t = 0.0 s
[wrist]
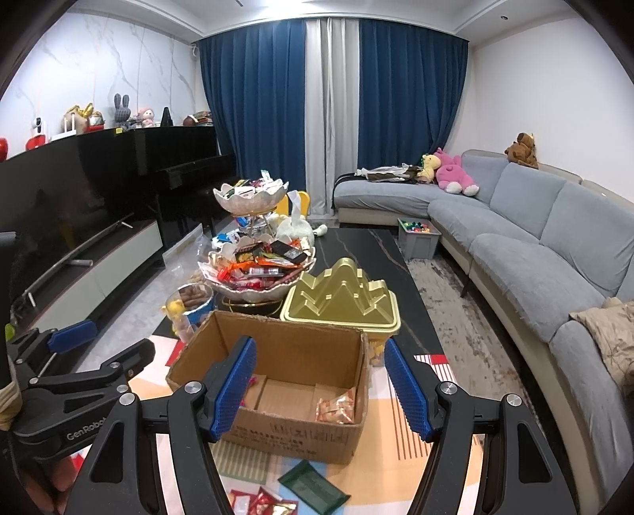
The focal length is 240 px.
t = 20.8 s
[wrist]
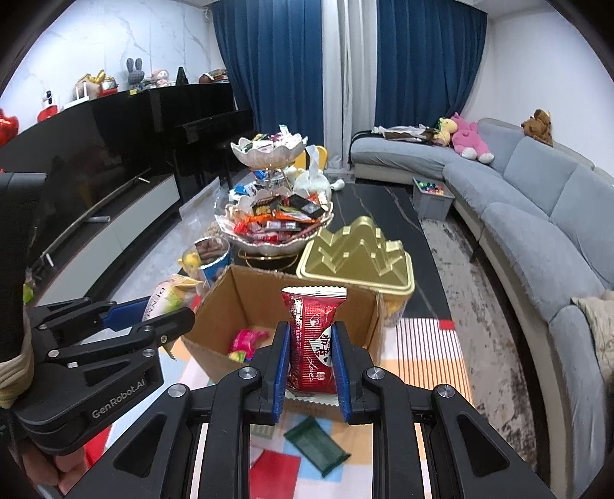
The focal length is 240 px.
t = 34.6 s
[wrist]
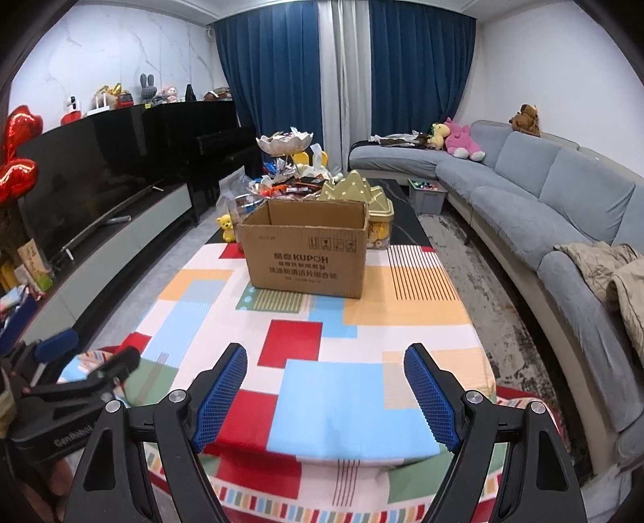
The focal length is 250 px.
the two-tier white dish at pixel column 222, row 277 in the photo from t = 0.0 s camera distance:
51.7 cm
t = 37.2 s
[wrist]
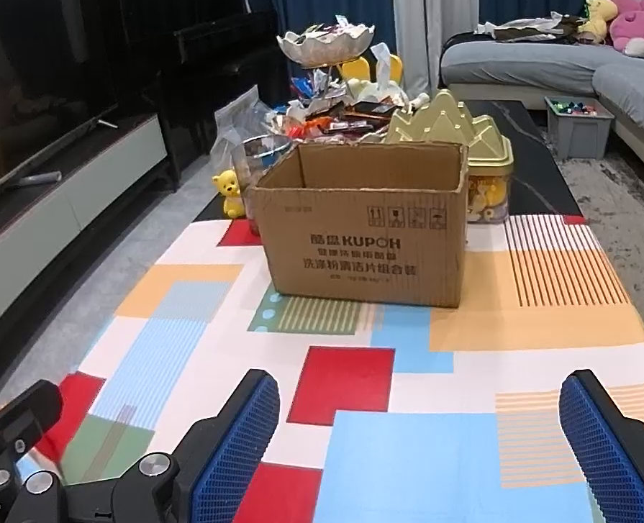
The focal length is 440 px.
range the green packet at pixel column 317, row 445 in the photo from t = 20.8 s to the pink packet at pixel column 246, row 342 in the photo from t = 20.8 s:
20.1 cm
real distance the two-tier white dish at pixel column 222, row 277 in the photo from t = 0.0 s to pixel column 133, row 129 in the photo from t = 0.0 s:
160.7 cm
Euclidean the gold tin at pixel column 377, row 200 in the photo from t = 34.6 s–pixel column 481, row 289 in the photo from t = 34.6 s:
85.8 cm
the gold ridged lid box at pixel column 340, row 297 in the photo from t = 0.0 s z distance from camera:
39.1 cm
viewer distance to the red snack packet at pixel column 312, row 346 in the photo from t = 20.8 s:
11.2 cm
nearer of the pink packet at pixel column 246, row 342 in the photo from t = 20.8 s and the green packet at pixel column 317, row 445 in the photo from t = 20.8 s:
the green packet
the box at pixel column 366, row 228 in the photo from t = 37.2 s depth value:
47.0 cm
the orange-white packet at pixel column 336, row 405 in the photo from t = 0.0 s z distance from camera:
31.3 cm
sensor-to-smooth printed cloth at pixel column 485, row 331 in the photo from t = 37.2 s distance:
45.7 cm
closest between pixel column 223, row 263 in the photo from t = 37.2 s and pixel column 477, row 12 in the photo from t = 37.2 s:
pixel column 223, row 263 in the photo from t = 37.2 s
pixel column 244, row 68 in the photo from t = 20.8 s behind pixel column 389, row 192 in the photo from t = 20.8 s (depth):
91.2 cm
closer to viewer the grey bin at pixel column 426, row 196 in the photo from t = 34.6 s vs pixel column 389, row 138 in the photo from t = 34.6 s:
the grey bin at pixel column 426, row 196 in the photo from t = 34.6 s
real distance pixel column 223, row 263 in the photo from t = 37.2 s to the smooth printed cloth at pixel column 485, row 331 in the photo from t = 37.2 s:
39.9 cm
